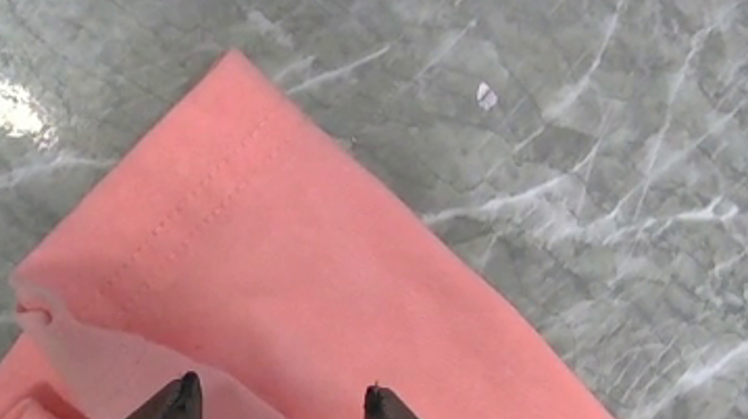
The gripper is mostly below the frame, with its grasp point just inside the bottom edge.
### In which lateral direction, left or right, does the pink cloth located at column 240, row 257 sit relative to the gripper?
Left!

